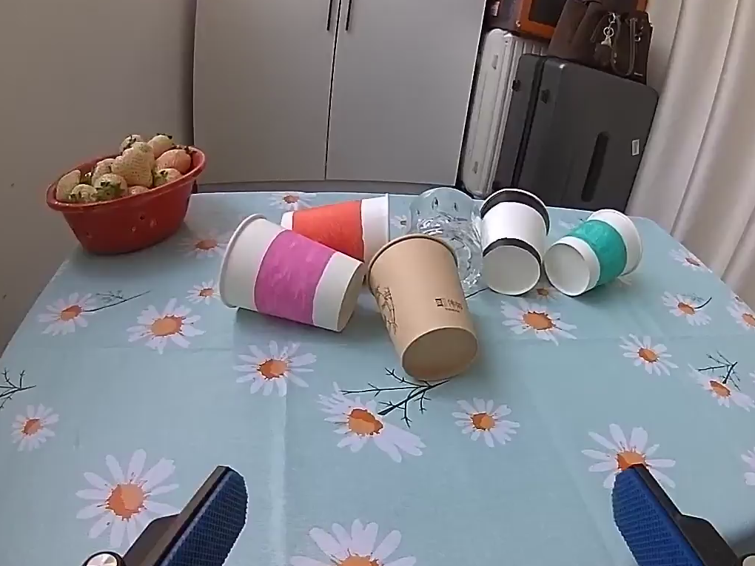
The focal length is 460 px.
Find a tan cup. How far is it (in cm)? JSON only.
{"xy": [415, 285], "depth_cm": 30.0}
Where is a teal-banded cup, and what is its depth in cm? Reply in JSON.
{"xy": [605, 248], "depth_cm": 41.1}
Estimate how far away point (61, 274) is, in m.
0.345
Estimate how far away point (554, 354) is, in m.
0.356
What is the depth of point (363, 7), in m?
1.227
